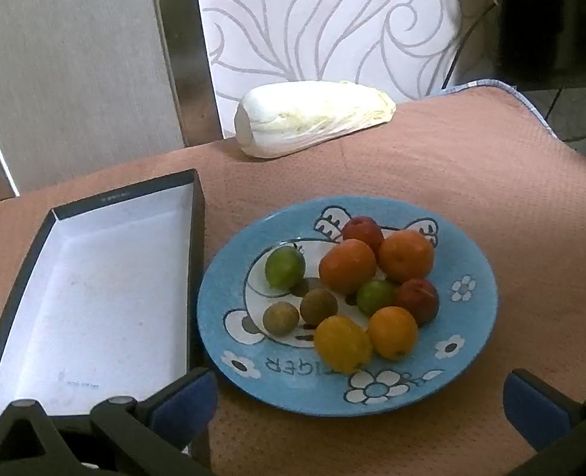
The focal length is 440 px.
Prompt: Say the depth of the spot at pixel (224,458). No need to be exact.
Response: 0.23 meters

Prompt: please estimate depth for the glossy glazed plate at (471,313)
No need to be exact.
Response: 0.27 meters

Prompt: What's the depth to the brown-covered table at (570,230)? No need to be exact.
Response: 0.35 meters

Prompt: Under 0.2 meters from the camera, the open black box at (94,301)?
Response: no

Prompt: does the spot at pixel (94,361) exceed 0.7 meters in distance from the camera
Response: no

